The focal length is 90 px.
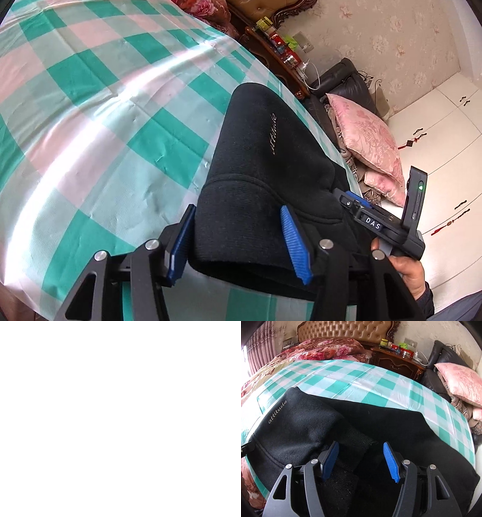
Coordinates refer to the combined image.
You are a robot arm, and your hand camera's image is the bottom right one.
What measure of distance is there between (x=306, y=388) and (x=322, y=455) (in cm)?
25.6

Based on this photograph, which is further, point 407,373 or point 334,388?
point 407,373

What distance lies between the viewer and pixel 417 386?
319 mm

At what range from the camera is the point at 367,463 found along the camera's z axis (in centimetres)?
11.9

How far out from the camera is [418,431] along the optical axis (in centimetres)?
15.5

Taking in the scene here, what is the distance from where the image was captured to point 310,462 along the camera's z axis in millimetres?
68

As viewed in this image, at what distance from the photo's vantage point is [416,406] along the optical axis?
0.240 m

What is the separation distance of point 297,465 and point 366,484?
9.3cm

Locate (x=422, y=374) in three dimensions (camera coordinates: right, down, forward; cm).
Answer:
(59.8, -47.0, 69.9)

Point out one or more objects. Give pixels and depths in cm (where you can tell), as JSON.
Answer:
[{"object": "pink pillow", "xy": [461, 381]}, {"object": "dark nightstand", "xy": [397, 360], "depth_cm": 71.4}, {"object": "floral quilt", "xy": [325, 349], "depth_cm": 59.1}]

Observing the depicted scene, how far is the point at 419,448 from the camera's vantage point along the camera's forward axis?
0.460 ft

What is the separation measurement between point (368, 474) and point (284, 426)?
0.146 meters

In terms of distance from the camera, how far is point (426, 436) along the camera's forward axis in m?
0.152

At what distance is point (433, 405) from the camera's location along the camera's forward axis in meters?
0.259

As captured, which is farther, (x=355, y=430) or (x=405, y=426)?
(x=405, y=426)

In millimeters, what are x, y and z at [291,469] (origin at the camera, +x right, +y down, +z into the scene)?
(-60, 41, 53)

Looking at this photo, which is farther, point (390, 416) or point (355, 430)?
point (390, 416)

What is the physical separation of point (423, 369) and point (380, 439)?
0.932 metres
